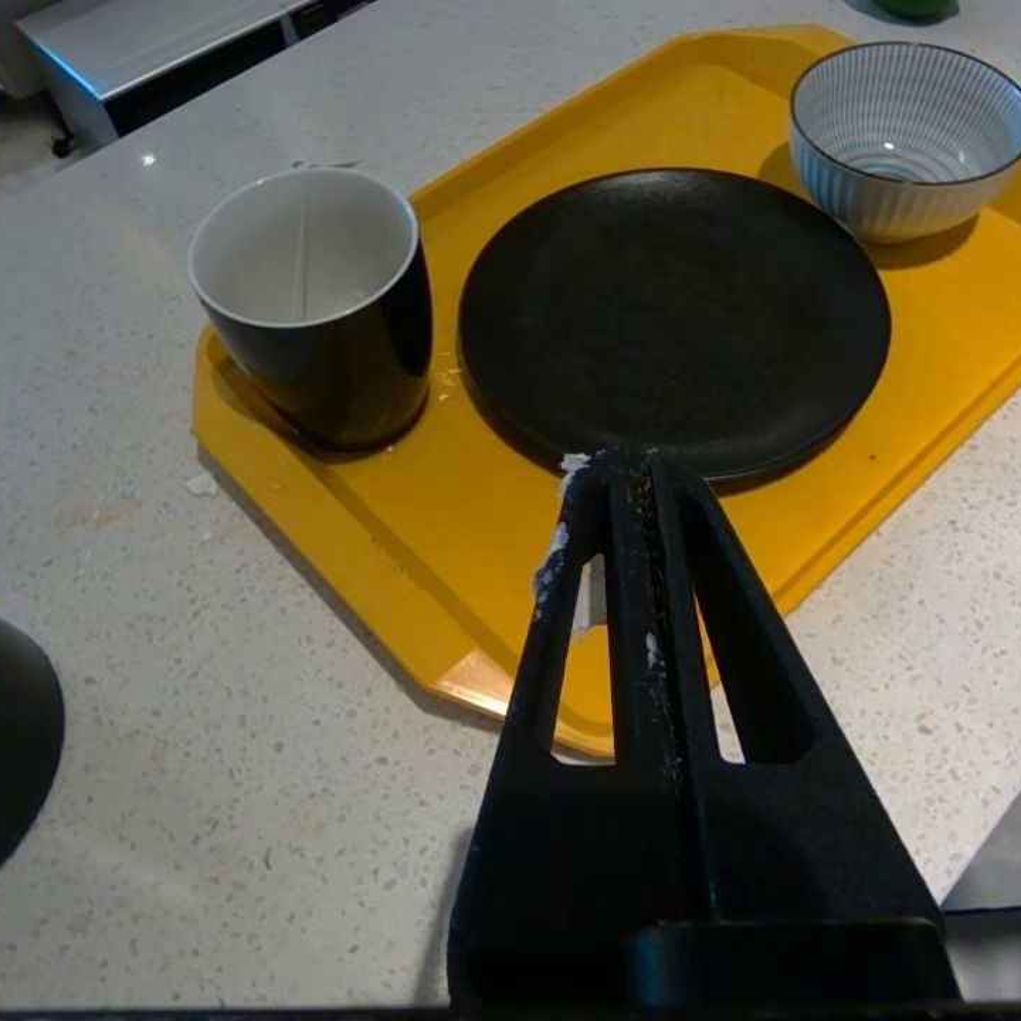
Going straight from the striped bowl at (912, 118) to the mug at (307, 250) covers 328 mm.
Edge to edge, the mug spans 82 mm.
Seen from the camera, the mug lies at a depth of 397 mm.
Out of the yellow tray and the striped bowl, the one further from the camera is the striped bowl.
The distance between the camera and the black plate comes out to 459 mm.
